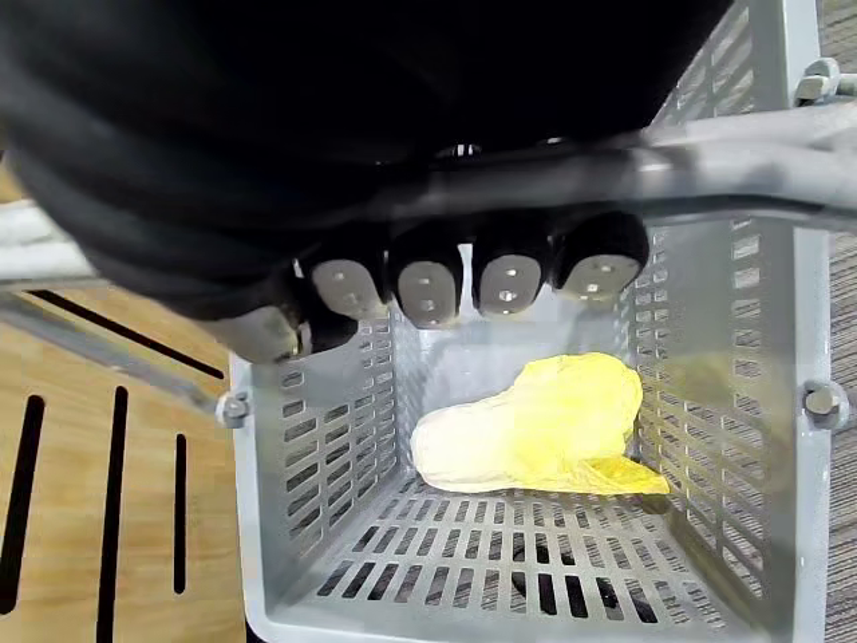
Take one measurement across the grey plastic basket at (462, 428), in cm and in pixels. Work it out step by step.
Actual span ≈ 25.2 cm
Opposite edges: (238, 430), (811, 426)
Apparent span = √((811 - 238)² + (430 - 426)²) = 573 px
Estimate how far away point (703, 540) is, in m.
0.228
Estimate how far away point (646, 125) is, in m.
0.068
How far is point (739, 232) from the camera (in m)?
0.177
